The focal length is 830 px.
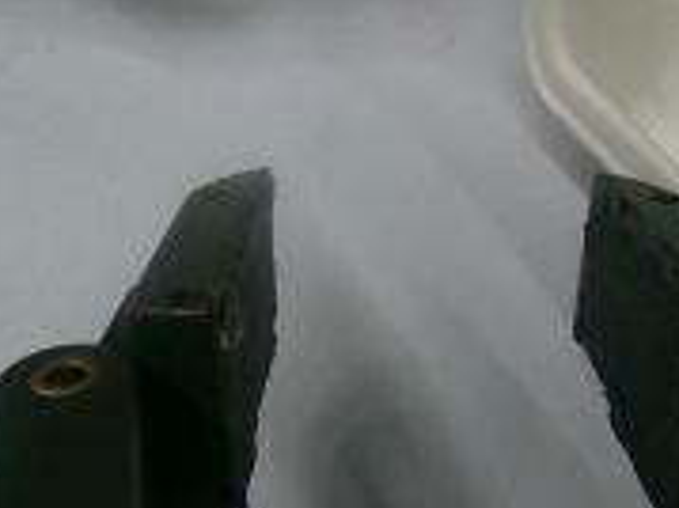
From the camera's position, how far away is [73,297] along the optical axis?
0.138 meters

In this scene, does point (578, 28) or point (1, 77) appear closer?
point (578, 28)

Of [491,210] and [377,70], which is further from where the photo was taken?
[377,70]

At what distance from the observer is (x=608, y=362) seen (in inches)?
3.61

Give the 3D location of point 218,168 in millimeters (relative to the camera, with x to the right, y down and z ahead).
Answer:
(-22, -16, 152)

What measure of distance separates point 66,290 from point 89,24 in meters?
0.070

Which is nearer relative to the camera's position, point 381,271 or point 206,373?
point 206,373

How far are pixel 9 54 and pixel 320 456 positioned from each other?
0.113m

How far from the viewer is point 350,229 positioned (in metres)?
0.142

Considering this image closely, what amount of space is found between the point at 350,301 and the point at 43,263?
0.177 feet

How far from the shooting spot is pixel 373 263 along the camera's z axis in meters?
0.138

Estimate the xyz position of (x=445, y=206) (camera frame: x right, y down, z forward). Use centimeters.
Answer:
(1.8, -0.8, 14.3)

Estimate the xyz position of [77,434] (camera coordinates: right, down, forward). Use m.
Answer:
(-0.020, 0.014, 0.063)

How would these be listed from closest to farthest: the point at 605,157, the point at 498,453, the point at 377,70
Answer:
the point at 498,453 → the point at 605,157 → the point at 377,70

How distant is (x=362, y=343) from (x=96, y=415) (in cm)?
6.8

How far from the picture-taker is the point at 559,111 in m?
0.142

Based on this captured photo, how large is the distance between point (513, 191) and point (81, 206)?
0.077 metres

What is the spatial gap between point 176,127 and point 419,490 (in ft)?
0.274

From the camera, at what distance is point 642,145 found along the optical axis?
138 mm

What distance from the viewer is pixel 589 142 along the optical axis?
142 mm

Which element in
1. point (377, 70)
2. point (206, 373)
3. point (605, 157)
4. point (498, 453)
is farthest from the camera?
point (377, 70)

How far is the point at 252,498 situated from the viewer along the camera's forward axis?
0.117m

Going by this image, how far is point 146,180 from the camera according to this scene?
152mm
